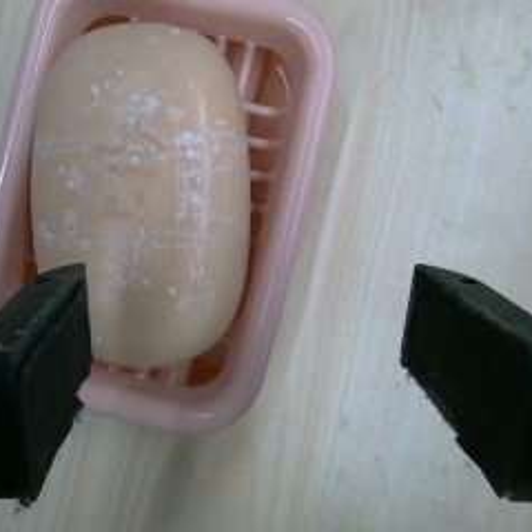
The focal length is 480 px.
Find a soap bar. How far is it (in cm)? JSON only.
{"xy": [138, 182], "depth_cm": 11.5}
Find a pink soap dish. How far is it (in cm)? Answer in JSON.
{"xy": [187, 397], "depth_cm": 13.2}
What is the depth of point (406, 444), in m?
0.16
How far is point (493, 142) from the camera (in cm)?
15.6
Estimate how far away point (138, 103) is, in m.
0.11
